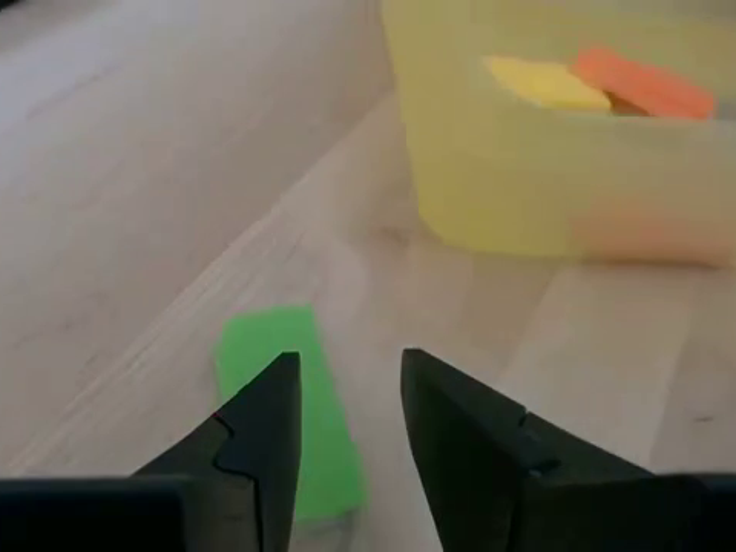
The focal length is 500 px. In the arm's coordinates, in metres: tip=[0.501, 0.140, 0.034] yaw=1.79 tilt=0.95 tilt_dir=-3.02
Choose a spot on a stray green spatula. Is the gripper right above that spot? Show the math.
Stray green spatula: at (325, 437)
Going straight down, the gripper lands at: (321, 418)
Offset right in the image ≈ 0.002 m
Offset up in the image ≈ -0.006 m
Image right, in the arm's axes = (cos(yaw), sin(yaw)) = (cos(1.79), sin(1.79)) = (-0.217, 0.976)
Image up, in the arm's axes = (-sin(yaw), cos(yaw)) = (-0.976, -0.217)
Move = offset right × image right + offset up × image up = 0.002 × (-0.217, 0.976) + (-0.006) × (-0.976, -0.217) = (0.005, 0.003) m
Target = tip + move = (0.501, 0.140) + (0.005, 0.003) = (0.506, 0.143) m
Length of the move = √(0.005² + 0.003²) = 0.006 m
Lined up (within 0.02 m)? 0.006 < 0.02, so yes
